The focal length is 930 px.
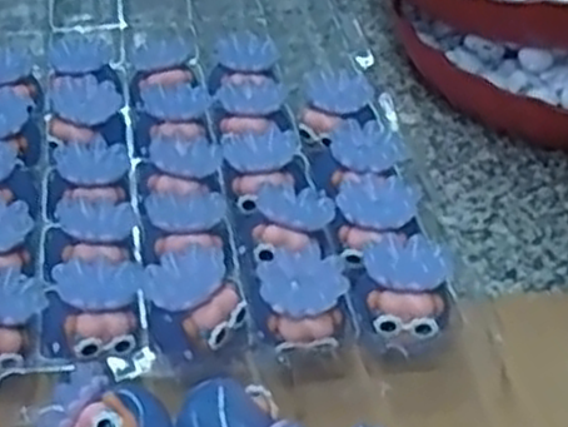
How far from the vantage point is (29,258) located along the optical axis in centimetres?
42.5

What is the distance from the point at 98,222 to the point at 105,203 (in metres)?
0.02

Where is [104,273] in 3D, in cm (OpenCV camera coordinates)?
(-7.9, 2.6, 40.5)

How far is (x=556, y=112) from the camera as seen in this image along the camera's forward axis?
0.53 metres

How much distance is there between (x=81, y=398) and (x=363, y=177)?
186 mm

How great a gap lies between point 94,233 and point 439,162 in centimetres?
22.1

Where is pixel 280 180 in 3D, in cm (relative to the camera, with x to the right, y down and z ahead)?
(-0.2, -1.6, 47.0)

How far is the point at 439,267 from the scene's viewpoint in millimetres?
419

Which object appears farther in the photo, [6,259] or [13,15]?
[13,15]

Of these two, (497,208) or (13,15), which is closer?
(497,208)

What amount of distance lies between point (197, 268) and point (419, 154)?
0.20 m

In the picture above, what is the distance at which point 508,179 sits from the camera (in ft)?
1.79

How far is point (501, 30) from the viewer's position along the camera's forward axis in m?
0.53

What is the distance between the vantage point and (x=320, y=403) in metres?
0.41

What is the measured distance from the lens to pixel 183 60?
0.54 metres

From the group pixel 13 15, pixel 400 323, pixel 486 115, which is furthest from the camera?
pixel 13 15

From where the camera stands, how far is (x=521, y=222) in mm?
519

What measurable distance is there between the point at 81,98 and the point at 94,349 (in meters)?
0.16

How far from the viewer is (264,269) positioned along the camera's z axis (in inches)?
15.98

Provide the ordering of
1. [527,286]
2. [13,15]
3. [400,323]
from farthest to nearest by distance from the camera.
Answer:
1. [13,15]
2. [527,286]
3. [400,323]

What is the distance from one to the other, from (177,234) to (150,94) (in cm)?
11.3

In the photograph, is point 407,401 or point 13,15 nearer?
point 407,401

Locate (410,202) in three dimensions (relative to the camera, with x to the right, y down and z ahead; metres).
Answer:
(0.059, -0.006, 0.454)
